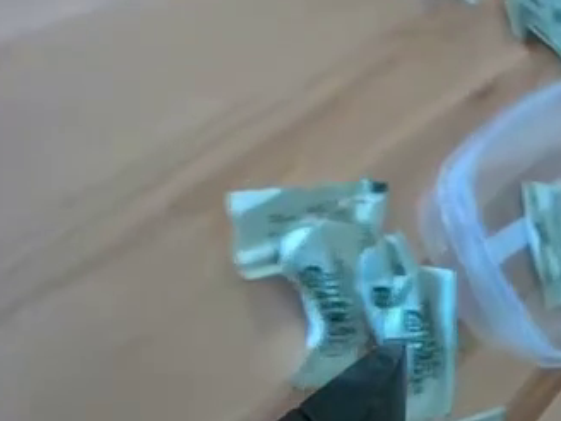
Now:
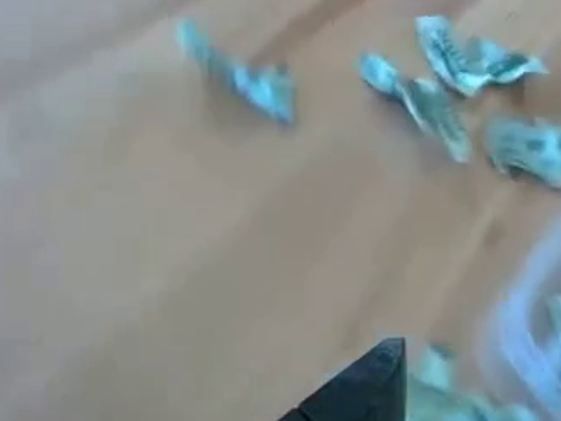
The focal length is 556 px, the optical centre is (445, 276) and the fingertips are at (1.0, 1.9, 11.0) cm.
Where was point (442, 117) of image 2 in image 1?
out of view
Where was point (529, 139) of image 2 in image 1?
[557, 7]
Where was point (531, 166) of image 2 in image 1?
[551, 40]
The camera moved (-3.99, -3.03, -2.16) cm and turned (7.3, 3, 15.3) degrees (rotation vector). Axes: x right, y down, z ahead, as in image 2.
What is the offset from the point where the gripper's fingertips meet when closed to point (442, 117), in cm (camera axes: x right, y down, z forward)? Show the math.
In image 1: out of view, so can't triangulate
Depth ≈ 29.3 cm
Right of the camera = (x - centre x) × depth / focal length = (442 - 445) × 29.3 / 556 = -0.2 cm
Down from the camera = (y - centre y) × depth / focal length = (117 - 276) × 29.3 / 556 = -8.4 cm
Offset = (right, down, depth) - fingertips = (-0.2, -8.4, 29.3) - (1.0, 1.9, 11.0) = (-1.2, -10.3, 18.3) cm
Is that point where the fingertips would close? no
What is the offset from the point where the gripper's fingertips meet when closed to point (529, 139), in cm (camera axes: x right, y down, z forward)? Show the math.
In image 1: (557, 7)
Lens distortion: small
Corrected for the turn = (557, 7) rotated by (-7.3, -3, -15.3) degrees = (461, 76)
Disparity in x = 461 - 529 = -68 px
Pixels from centre = 461 - 445 = 16 px
Depth = (focal length × move right - pixels from centre × move ahead) / disparity = (556 × (-3.99) - 16 × (-2.16)) / (-68) = (-2218.44 - (-34.56)) / (-68) = -2183.88 / (-68) = 32.1 cm
Right of the camera = (x - centre x) × depth / focal length = (529 - 445) × 32.1 / 556 = 4.8 cm
Down from the camera = (y - centre y) × depth / focal length = (139 - 276) × 32.1 / 556 = -7.9 cm
Offset = (right, down, depth) - fingertips = (4.8, -7.9, 32.1) - (1.0, 1.9, 11.0) = (3.8, -9.8, 21.1) cm
Is that point where the fingertips would close? no
